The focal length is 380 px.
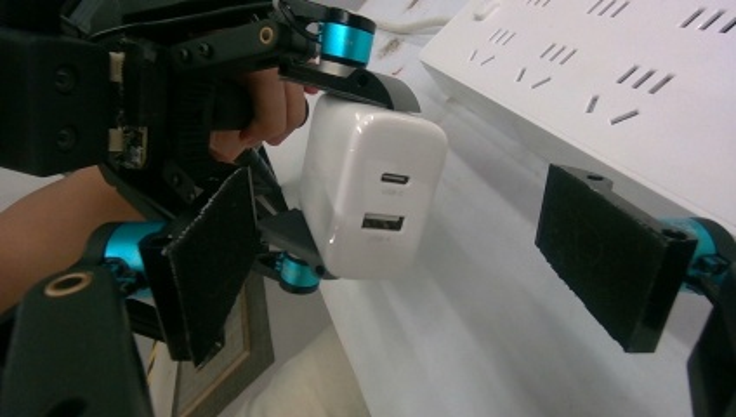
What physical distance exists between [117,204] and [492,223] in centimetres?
24.7

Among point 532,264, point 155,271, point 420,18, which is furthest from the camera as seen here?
point 420,18

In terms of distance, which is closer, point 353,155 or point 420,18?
point 353,155

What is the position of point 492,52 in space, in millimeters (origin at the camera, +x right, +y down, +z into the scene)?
(63, -78, 189)

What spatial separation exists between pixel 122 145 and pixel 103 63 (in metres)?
0.03

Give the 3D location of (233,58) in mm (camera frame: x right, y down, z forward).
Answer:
(-43, -48, 120)

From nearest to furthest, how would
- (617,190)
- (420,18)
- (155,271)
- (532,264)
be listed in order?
(155,271)
(617,190)
(532,264)
(420,18)

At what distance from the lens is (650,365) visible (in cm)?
10.7

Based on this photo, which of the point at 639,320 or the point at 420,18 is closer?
the point at 639,320

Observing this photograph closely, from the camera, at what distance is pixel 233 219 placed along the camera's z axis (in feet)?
0.29

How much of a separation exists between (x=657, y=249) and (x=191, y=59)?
13.9cm

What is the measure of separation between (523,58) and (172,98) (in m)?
0.15

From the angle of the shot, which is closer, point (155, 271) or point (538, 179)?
point (155, 271)

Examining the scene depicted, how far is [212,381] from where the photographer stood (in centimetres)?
150.5

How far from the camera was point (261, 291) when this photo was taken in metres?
1.74

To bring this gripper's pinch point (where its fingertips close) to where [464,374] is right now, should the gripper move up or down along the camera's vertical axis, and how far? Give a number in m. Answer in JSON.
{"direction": "down", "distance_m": 0.056}

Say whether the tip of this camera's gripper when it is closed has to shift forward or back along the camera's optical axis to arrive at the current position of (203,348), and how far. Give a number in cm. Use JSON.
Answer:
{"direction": "back", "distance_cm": 3.8}

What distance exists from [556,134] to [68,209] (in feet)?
1.00

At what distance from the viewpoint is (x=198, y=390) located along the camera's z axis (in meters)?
1.54

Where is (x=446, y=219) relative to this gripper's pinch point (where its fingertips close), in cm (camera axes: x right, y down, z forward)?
(3.1, -0.1, 7.8)

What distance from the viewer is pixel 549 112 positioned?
0.469 feet

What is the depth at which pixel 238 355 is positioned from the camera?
1486mm

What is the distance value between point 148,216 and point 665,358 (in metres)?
0.18

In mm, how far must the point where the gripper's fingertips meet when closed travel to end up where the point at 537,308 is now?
65

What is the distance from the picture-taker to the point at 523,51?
0.17m

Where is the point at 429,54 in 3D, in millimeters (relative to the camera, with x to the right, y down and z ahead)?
(39, -95, 233)

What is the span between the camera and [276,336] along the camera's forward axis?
1481mm
